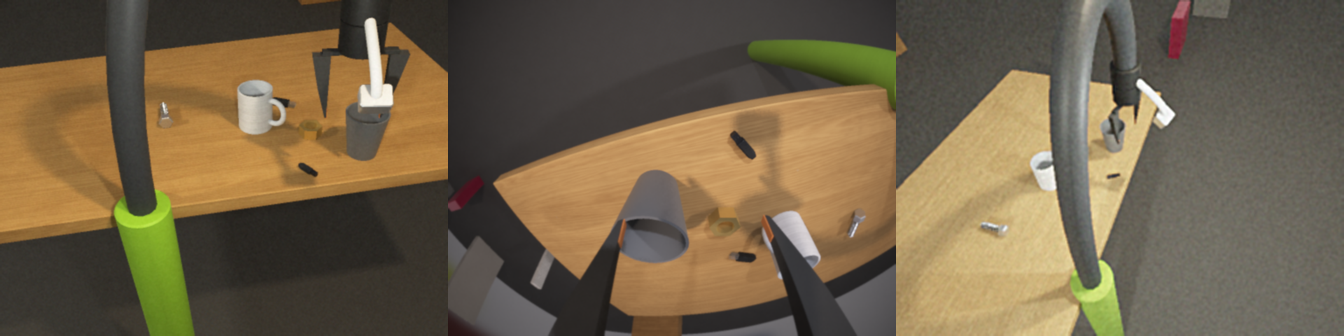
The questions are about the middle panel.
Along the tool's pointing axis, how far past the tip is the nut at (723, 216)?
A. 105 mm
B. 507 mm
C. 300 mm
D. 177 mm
A.
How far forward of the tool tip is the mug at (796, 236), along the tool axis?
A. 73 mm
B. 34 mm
A.
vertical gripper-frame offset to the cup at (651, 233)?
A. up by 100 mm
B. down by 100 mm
B.
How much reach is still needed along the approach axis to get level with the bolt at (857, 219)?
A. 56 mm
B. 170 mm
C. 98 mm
C.
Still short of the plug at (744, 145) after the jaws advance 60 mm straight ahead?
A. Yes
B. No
A.
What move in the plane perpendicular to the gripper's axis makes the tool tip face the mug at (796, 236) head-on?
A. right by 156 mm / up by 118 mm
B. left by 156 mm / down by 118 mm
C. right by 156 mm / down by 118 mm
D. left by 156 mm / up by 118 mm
C.
